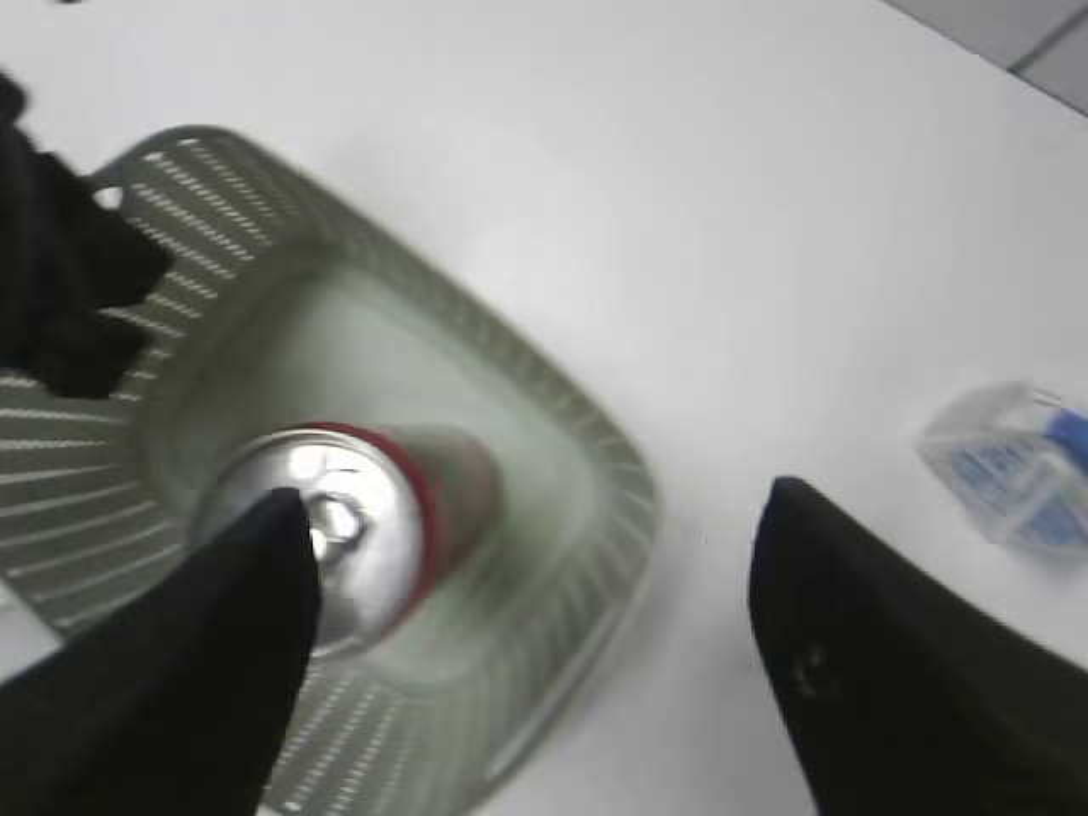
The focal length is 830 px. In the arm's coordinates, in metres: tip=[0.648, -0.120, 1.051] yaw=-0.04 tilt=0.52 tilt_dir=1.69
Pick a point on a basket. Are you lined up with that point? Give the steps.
Basket: at (561, 493)
Spot straight below the gripper: (579, 482)
Gap right in the picture ~ -0.009 m
Gap up in the picture ~ -0.005 m
Picture right, in the arm's axes = (cos(yaw), sin(yaw)) = (cos(-0.04), sin(-0.04)) = (0.999, -0.040)
Picture up, in the arm's axes = (-sin(yaw), cos(yaw)) = (0.040, 0.999)
Move = gap right * picture right + gap up * picture up = -0.009 * (0.999, -0.040) + (-0.005) * (0.040, 0.999) = (-0.009, -0.005) m
Goal = tip + move = (0.648, -0.120) + (-0.009, -0.005) = (0.639, -0.125) m
Distance to move = sqrt((-0.009)**2 + (-0.005)**2) = 0.010 m
Lined up (within 0.02 m)? 0.010 < 0.02, so yes
